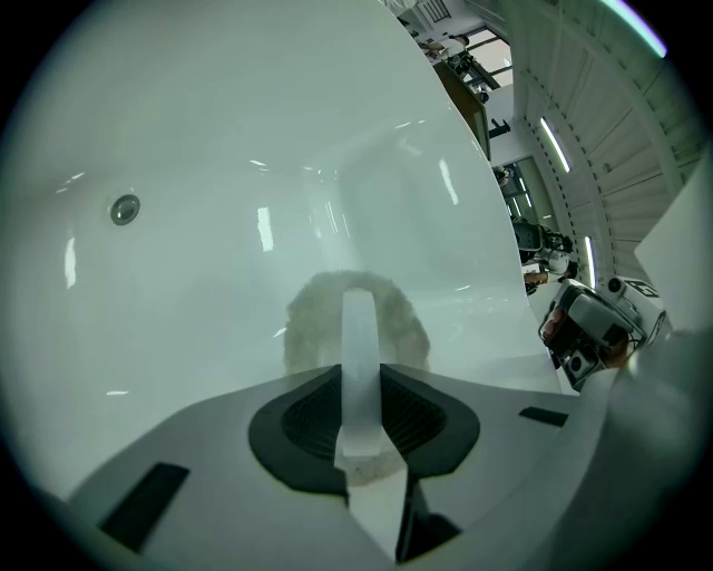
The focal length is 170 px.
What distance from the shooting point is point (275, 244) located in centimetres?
36.3

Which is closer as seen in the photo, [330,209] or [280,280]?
[280,280]

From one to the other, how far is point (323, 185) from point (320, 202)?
63mm

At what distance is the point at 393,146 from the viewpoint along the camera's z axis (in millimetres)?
408

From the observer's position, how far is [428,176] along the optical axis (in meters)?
0.385

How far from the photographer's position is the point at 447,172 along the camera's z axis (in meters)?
0.362

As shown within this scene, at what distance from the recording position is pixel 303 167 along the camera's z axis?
414mm

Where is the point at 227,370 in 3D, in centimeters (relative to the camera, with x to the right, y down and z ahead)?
(-23.6, 15.8, 24.2)

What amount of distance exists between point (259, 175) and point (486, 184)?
0.568m

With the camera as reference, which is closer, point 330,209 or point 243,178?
point 243,178

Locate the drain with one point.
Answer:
(125, 207)

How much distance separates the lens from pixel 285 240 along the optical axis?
381 millimetres

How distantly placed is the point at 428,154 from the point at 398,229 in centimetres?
23.2

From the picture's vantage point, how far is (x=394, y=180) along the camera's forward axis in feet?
1.388

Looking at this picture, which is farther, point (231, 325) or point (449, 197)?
point (449, 197)

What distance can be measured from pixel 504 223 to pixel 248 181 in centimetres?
62.7

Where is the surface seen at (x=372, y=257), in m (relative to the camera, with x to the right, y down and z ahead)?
(0.044, -0.079, 0.480)

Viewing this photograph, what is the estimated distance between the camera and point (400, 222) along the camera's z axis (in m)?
0.435
